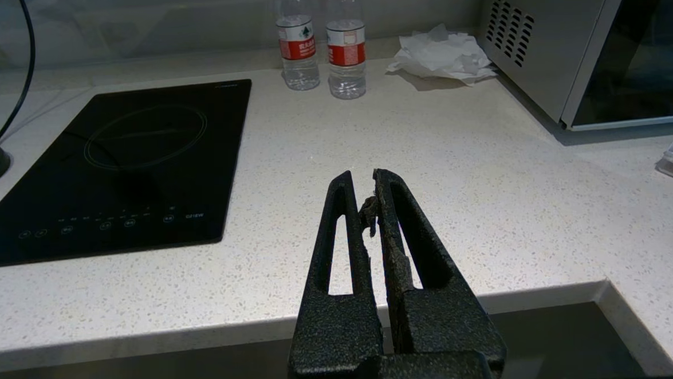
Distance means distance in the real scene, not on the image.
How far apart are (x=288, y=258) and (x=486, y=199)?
0.25 meters

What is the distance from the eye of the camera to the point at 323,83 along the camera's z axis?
2.424 ft

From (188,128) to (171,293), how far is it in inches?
13.10

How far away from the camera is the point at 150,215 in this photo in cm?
46.8

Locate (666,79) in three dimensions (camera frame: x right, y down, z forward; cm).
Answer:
(43.2, -14.4, 47.3)

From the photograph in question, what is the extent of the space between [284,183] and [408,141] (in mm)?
201

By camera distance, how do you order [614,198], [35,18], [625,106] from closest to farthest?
[614,198]
[625,106]
[35,18]

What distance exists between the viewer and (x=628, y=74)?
1.519 ft

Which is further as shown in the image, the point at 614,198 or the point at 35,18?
the point at 35,18

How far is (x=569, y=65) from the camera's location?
495 millimetres

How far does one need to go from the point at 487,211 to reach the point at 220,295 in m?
0.32

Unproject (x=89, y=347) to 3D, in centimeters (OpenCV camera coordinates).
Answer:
(-24.2, 15.4, 35.8)

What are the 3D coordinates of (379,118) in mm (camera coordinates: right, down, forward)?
(72, -118, 622)

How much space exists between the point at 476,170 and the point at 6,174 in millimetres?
702

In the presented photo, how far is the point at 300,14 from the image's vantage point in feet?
2.12

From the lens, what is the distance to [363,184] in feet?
1.63

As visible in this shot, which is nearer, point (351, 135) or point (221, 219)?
point (221, 219)

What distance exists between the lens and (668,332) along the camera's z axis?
32.1 cm

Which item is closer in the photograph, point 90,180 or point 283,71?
point 90,180

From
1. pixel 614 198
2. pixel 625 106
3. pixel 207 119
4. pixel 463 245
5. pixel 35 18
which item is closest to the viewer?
pixel 463 245

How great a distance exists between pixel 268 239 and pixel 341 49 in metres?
0.36

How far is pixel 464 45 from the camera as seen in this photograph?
742mm

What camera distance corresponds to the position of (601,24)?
1.423 ft
